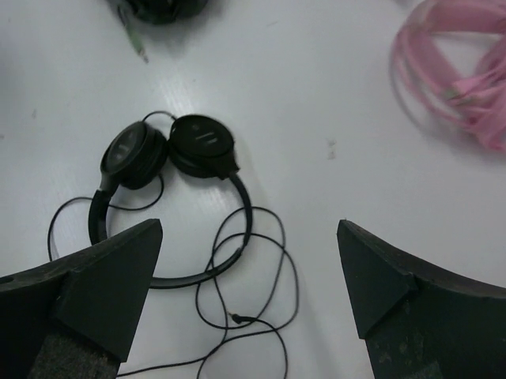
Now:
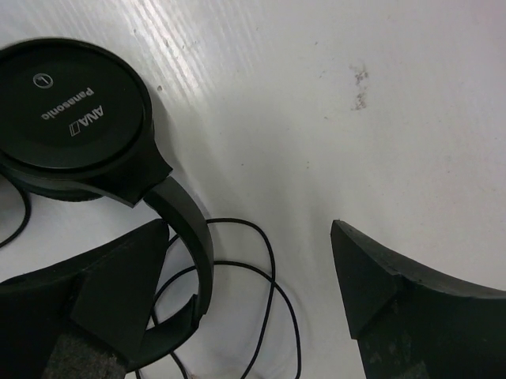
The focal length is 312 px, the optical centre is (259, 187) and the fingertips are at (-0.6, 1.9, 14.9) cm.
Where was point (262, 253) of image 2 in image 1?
[278, 232]
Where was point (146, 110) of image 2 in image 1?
[232, 144]
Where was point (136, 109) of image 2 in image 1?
[229, 141]
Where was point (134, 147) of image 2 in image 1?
[225, 155]
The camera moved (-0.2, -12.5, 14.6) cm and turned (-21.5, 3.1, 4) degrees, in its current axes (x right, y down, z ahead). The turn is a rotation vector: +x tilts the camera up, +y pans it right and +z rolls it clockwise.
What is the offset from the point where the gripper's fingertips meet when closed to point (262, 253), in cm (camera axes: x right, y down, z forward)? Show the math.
Match in image 1: (278, 232)
Lens distortion: small
Without the rotation = (278, 232) rotated by (21.5, -3.1, -4) degrees = (260, 113)
Disparity in y = 113 − 253 = -140 px
Pixels from centre = 113 − 187 = -74 px
Depth = (focal length × move down − pixels from centre × move ahead) / disparity = (312 × (-12.5) − (-74) × 14.6) / (-140) = (-3900 − (-1080.4)) / (-140) = -2819.6 / (-140) = 20.1 cm
Right of the camera = (x − centre x) × depth / focal length = (262 − 259) × 20.1 / 312 = 0.2 cm
Down from the camera = (y − centre y) × depth / focal length = (253 − 187) × 20.1 / 312 = 4.3 cm
Offset = (right, down, depth) − fingertips = (0.2, 4.3, 20.1) − (-0.6, 1.9, 14.9) = (0.8, 2.4, 5.2) cm
Is that point where the fingertips would close? no
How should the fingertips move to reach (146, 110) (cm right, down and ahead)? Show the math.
Match in image 1: (232, 144)
Lens distortion: small
Without the rotation = (232, 144) rotated by (21.5, -3.1, -4) degrees = (202, 14)
Disparity in y = 14 − 110 = -96 px
Pixels from centre = 14 − 187 = -173 px
Depth = (focal length × move down − pixels from centre × move ahead) / disparity = (312 × (-12.5) − (-173) × 14.6) / (-96) = (-3900 − (-2525.8)) / (-96) = -1374.2 / (-96) = 14.3 cm
Right of the camera = (x − centre x) × depth / focal length = (146 − 259) × 14.3 / 312 = -5.2 cm
Down from the camera = (y − centre y) × depth / focal length = (110 − 187) × 14.3 / 312 = -3.5 cm
Offset = (right, down, depth) − fingertips = (-5.2, -3.5, 14.3) − (-0.6, 1.9, 14.9) = (-4.6, -5.4, -0.6) cm
Is that point where the fingertips would close? no
